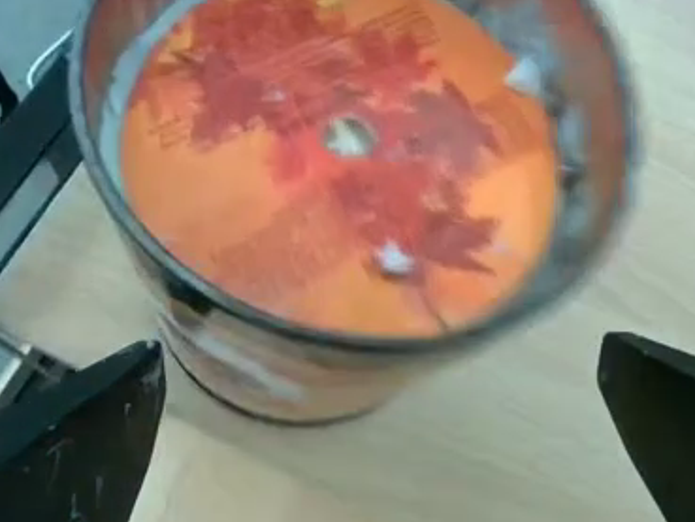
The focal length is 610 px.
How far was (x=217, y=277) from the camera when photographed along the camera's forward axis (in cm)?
8.1

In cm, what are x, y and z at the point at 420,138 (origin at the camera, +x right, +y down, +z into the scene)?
(1.1, -1.9, 9.3)

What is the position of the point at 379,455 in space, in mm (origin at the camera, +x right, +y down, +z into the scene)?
(7, 45, 144)

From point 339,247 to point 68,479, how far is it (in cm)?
4.5

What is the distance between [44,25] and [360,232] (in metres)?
1.446

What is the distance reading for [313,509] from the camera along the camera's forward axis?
141 millimetres

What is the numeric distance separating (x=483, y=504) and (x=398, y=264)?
0.085m

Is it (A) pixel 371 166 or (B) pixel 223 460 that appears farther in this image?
(B) pixel 223 460

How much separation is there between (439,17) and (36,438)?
0.272 ft

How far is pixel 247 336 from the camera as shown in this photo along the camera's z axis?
0.266 feet

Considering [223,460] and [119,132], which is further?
[223,460]

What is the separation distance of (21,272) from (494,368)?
4.67 inches

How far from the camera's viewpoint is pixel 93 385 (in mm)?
84

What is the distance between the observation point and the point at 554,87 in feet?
0.301

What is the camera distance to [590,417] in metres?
0.156

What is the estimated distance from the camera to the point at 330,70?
0.095 m

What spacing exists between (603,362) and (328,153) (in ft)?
0.202

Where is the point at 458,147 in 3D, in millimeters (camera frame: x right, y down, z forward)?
(17, -17, 93)

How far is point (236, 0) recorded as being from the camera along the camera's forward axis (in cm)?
9.5

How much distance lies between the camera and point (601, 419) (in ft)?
0.513

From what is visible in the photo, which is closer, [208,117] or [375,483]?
[208,117]

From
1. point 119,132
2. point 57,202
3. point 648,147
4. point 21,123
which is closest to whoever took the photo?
point 119,132

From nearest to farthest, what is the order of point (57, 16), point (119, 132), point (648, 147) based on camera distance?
1. point (119, 132)
2. point (648, 147)
3. point (57, 16)
